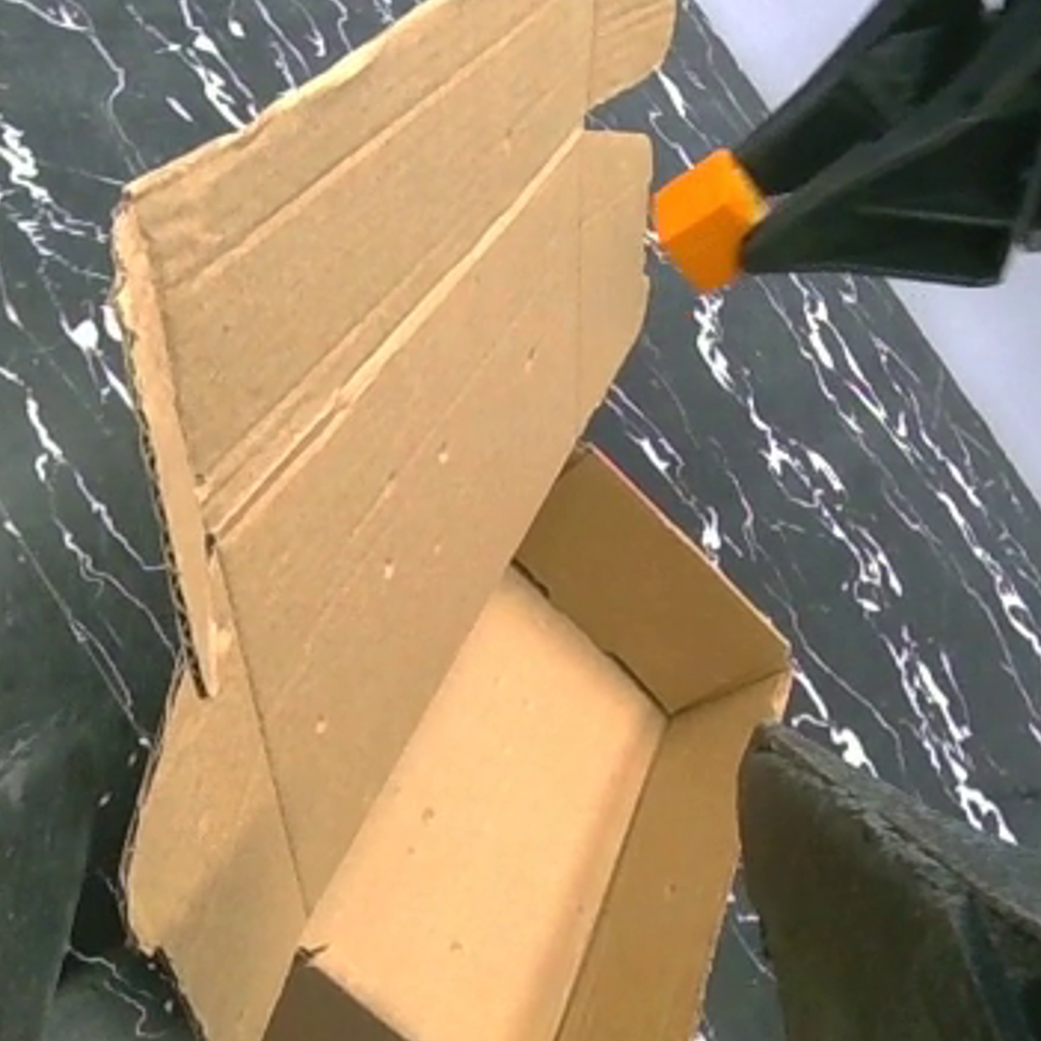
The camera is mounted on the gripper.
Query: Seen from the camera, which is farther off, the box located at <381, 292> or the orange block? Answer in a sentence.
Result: For the box located at <381, 292> versus the orange block, the deeper object is the orange block.
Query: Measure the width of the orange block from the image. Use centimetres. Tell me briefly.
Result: The orange block measures 3.3 centimeters across.
